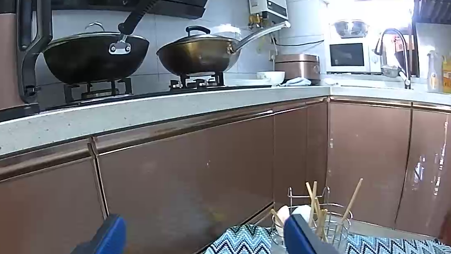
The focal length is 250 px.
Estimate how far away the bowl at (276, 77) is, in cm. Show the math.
Actual size ≈ 16.3 cm
Opposite edges: (257, 78), (284, 78)
Apparent size = 284 − 257 = 27 px
Distance from the camera = focal length × actual size / apparent size = 250 × 16.3 / 27 = 150.9 cm
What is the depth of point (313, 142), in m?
1.062
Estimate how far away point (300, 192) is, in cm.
102.0
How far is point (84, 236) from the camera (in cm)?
37.9
